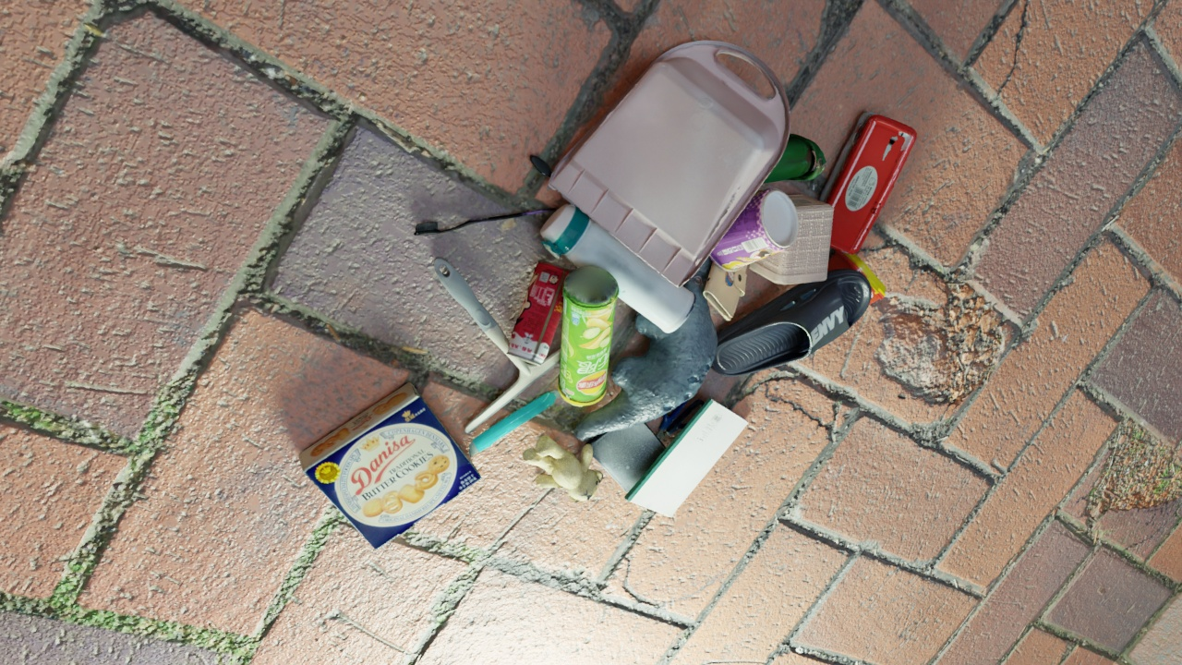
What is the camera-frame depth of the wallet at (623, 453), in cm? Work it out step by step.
Edges: (598, 437), (639, 481)
Real span parallel to the image plane ≈ 9.5 cm
Span in pixels = √((639 - 598)² + (481 - 437)²) = 60 px
Focal length ≈ 850 px
Distance from the camera = focal length × real span / span in pixels = 850 × 9.5 / 60 = 134.6 cm
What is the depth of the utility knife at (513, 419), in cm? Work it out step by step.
Edges: (469, 450), (557, 392)
Real span parallel to the image plane ≈ 15.4 cm
Span in pixels = √((557 - 469)² + (450 - 392)²) = 105 px
Distance from the camera = focal length × real span / span in pixels = 850 × 15.4 / 105 = 124.7 cm
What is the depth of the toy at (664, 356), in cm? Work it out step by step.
Edges: (709, 260), (617, 431)
Real span parallel to the image plane ≈ 28.5 cm
Span in pixels = √((709 - 617)² + (431 - 260)²) = 194 px
Distance from the camera = focal length × real span / span in pixels = 850 × 28.5 / 194 = 124.9 cm
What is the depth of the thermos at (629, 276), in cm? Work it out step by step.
Edges: (548, 218), (686, 319)
Real span parallel to the image plane ≈ 22.7 cm
Span in pixels = √((686 - 548)² + (319 - 218)²) = 171 px
Distance from the camera = focal length × real span / span in pixels = 850 × 22.7 / 171 = 112.8 cm
